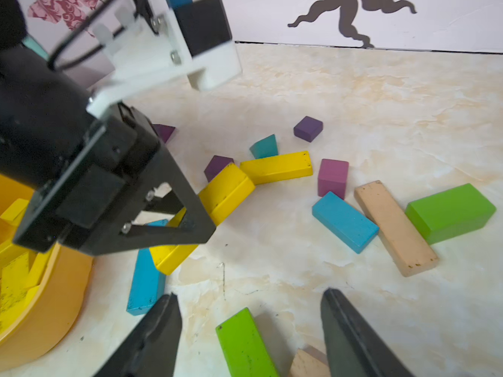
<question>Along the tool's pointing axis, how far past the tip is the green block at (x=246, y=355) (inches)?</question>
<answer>roughly 1.7 inches</answer>
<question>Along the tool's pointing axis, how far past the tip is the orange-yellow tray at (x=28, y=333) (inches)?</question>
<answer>roughly 2.4 inches</answer>
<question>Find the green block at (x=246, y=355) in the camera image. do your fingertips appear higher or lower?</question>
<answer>higher</answer>
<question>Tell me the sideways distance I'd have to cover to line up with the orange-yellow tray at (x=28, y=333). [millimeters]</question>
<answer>left: 181 millimeters</answer>
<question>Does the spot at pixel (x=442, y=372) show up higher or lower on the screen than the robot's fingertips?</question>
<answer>lower</answer>
